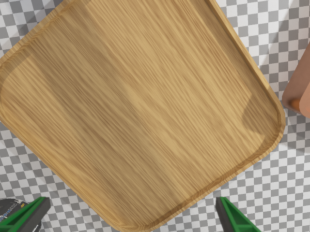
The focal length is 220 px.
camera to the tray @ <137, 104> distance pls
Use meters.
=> Roughly 0.273 m from the viewpoint.
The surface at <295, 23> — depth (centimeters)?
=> About 24.6 cm.
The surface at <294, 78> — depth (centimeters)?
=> Its depth is about 25.6 cm.
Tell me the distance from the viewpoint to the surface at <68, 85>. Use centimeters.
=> Depth: 26.9 cm.
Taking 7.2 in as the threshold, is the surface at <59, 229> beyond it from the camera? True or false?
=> True.
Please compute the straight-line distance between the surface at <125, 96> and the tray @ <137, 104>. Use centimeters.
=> I get 1.8 cm.
